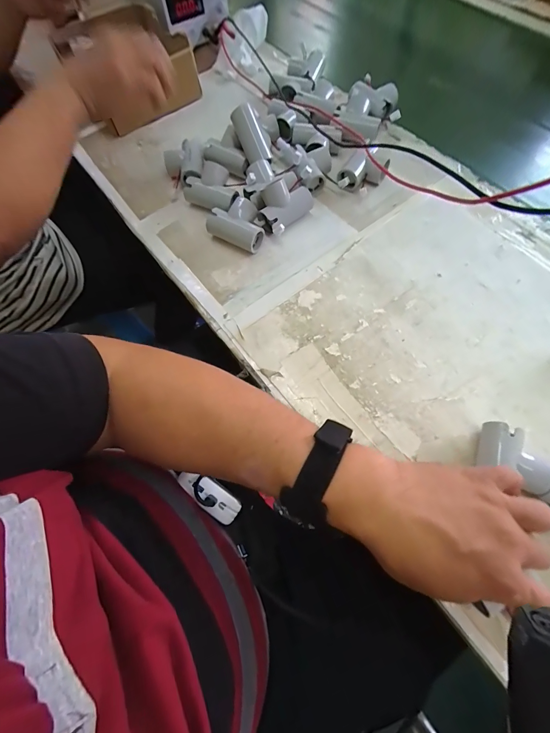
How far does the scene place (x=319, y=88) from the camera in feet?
1.783

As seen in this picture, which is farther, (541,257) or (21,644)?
(541,257)

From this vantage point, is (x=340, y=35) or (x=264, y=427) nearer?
(x=264, y=427)

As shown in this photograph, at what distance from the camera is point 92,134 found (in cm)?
59.1

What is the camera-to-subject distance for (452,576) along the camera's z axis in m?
0.210

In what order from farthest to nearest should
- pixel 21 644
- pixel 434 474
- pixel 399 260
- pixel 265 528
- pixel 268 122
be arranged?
pixel 268 122, pixel 399 260, pixel 265 528, pixel 434 474, pixel 21 644

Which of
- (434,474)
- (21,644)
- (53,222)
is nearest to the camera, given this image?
(21,644)

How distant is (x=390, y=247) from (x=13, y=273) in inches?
26.89

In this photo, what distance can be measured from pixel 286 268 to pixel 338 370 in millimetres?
156

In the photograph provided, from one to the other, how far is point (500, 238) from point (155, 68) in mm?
514

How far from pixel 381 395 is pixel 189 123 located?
1.888ft

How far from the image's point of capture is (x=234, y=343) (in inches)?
15.59

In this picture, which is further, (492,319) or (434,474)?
(492,319)

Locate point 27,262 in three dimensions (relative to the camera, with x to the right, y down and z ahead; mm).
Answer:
(-485, -204, 644)

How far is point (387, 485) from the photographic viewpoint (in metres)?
0.227

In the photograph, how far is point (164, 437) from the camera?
9.22 inches

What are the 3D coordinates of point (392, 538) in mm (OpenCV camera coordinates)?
(79, 115, 219)

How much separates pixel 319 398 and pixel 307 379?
0.026 metres

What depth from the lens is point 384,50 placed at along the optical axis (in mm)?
1163

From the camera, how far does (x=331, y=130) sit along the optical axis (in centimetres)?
49.3

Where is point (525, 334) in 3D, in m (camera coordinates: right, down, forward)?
(0.289, -0.037, 0.379)

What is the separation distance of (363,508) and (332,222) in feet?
1.252

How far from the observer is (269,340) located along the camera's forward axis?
39.4 cm
